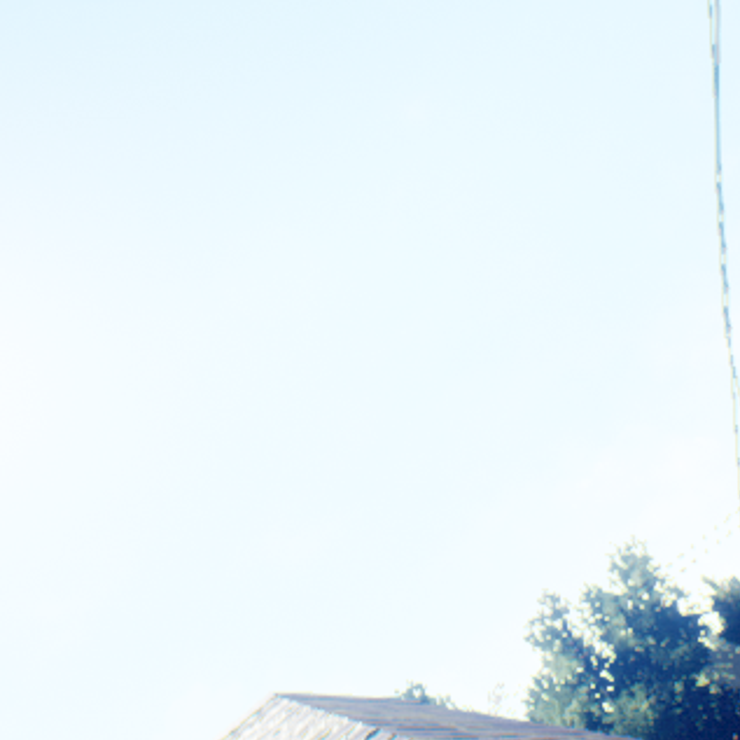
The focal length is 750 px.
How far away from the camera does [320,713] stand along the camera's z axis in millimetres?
10690

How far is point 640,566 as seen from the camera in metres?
38.8

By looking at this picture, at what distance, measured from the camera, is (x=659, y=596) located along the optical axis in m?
42.4

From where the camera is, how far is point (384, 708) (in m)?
12.9

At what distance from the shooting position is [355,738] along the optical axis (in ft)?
30.9

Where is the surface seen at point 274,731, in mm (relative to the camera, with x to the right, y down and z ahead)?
(-1318, 4825, 11325)

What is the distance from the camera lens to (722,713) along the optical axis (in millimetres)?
37052

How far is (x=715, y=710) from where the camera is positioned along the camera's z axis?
1496 inches

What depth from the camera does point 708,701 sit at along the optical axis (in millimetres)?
40027

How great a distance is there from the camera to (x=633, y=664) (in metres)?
39.0
